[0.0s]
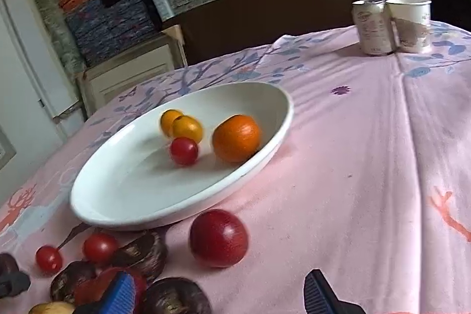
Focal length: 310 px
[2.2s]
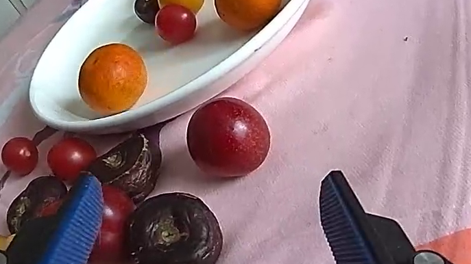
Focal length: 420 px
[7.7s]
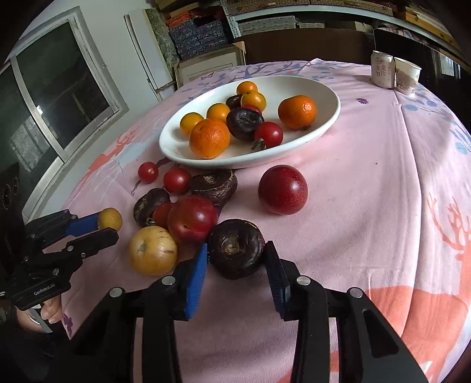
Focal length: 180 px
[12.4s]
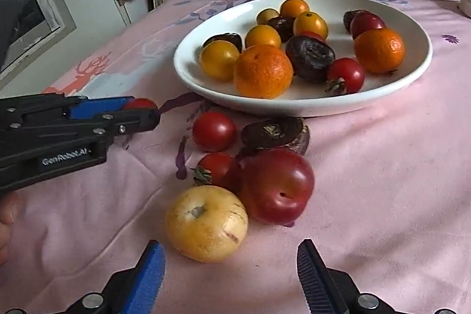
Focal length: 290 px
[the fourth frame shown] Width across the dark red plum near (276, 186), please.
About 39 mm.

